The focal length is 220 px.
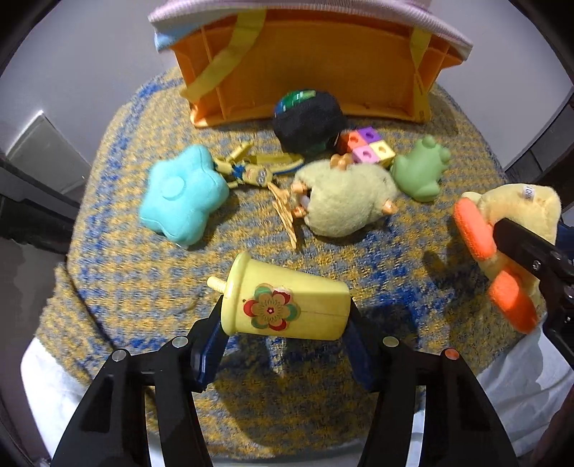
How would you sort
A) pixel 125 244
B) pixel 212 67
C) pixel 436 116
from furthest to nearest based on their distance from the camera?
pixel 436 116 > pixel 125 244 > pixel 212 67

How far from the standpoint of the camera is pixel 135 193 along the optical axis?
0.177 m

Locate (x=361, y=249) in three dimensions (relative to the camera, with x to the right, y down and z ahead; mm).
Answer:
(59, 4, 158)

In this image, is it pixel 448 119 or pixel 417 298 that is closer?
pixel 417 298

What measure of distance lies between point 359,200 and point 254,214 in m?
0.080

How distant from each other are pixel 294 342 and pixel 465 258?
17.0cm

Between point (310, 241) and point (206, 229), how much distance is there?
0.081 meters

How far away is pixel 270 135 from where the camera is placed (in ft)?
0.645

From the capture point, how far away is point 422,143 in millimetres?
157

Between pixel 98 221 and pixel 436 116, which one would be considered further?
pixel 436 116

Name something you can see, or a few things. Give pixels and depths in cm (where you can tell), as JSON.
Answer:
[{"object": "small plush chick", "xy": [348, 203], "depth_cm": 12.7}, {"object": "teal star cushion", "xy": [183, 196], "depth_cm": 14.7}, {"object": "minion keyring", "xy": [251, 172]}, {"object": "green frog", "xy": [420, 172], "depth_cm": 15.8}, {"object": "black ball", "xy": [309, 120], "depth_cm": 14.5}, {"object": "yellow toy cup", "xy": [285, 305], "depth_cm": 8.8}]

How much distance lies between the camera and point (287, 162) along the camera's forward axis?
18.6cm

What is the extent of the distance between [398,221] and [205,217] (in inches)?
6.04

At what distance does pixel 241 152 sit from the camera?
17.1 cm

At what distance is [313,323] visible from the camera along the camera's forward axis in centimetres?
8.9

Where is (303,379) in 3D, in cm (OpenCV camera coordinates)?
(1.3, 9.0, 12.6)

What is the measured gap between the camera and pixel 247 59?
13.8cm

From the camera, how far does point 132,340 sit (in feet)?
0.436
